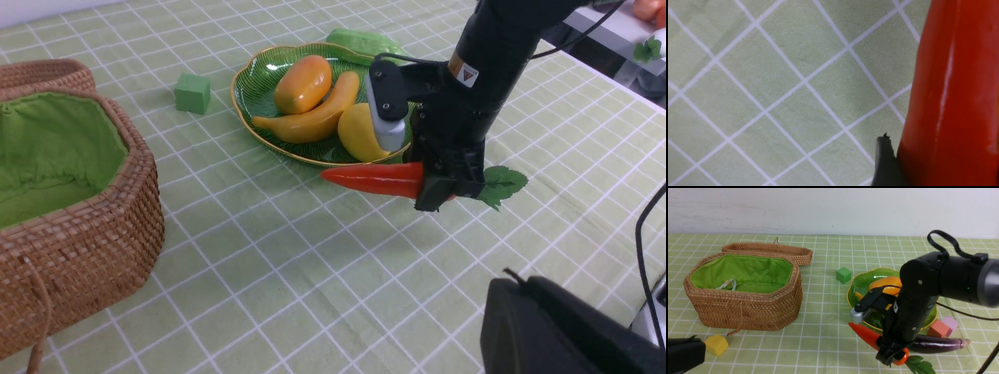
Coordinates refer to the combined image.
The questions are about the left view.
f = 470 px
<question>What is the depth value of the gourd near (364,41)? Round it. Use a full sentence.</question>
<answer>The gourd near (364,41) appears at a camera distance of 69 cm.</answer>
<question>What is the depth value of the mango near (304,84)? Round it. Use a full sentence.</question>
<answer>The mango near (304,84) appears at a camera distance of 59 cm.</answer>
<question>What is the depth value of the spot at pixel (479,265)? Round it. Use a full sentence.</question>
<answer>The spot at pixel (479,265) appears at a camera distance of 54 cm.</answer>
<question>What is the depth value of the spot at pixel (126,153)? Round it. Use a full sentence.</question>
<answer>The spot at pixel (126,153) appears at a camera distance of 37 cm.</answer>
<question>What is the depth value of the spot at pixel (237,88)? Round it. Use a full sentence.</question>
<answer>The spot at pixel (237,88) appears at a camera distance of 61 cm.</answer>
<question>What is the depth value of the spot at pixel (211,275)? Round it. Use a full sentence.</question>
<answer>The spot at pixel (211,275) appears at a camera distance of 46 cm.</answer>
